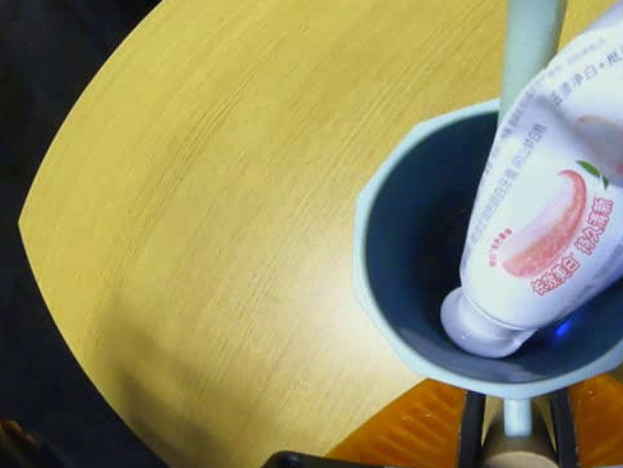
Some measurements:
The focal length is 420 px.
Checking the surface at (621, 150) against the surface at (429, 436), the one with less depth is the surface at (621, 150).
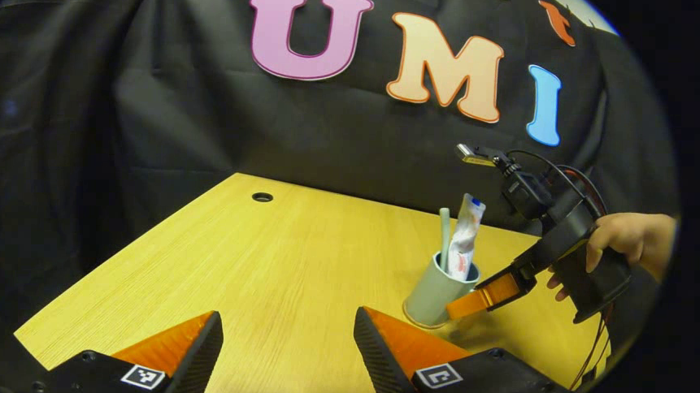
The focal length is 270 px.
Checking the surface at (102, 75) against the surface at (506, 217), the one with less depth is the surface at (102, 75).
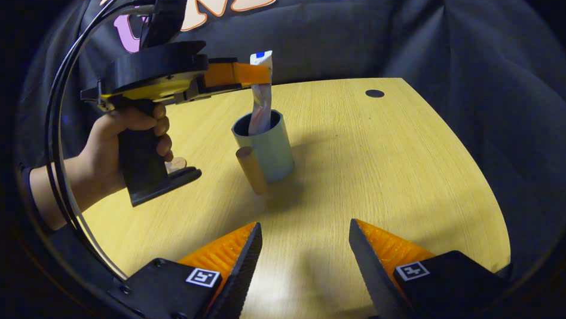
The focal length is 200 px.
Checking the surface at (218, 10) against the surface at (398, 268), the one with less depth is the surface at (398, 268).
